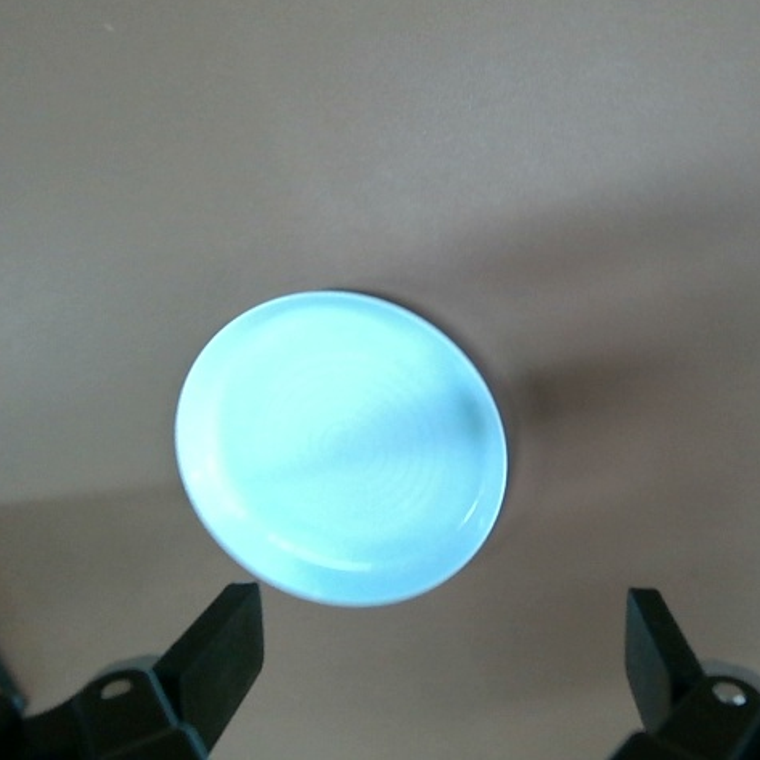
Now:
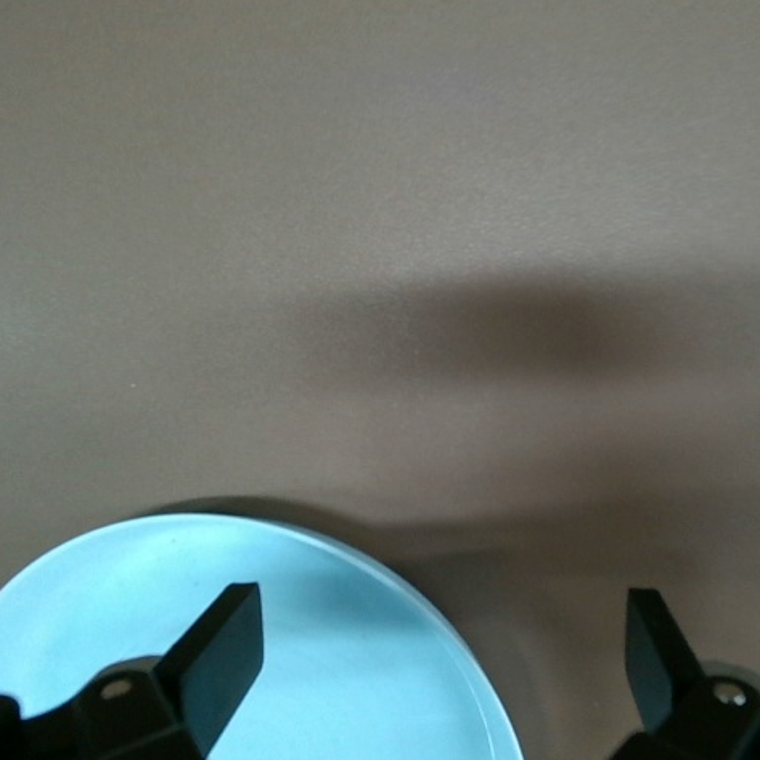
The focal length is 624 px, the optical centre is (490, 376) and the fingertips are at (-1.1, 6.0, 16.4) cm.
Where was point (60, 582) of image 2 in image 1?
[236, 342]
